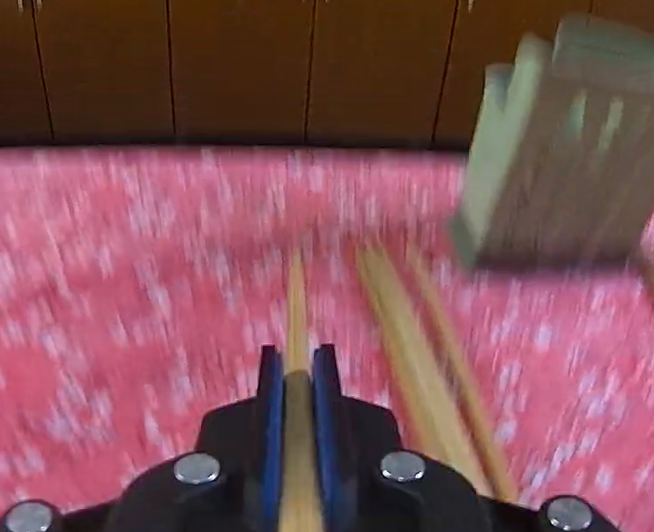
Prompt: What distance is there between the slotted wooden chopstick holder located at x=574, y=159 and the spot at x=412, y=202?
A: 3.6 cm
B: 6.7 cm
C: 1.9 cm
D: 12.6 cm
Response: D: 12.6 cm

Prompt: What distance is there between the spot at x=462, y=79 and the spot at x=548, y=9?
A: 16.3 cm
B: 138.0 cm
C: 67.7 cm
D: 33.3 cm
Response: D: 33.3 cm

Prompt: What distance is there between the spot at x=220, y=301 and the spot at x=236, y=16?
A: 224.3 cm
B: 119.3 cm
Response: B: 119.3 cm

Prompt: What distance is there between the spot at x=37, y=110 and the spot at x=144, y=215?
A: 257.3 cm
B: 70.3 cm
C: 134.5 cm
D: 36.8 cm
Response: C: 134.5 cm

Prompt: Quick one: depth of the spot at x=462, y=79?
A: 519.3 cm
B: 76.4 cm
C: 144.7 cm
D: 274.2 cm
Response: C: 144.7 cm

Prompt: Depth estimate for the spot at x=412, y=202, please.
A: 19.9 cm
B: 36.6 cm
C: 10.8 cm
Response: B: 36.6 cm

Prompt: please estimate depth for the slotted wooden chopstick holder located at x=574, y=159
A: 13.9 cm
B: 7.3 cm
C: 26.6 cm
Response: C: 26.6 cm

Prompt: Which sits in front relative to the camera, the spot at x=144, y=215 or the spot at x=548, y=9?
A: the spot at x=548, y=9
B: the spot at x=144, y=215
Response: B: the spot at x=144, y=215

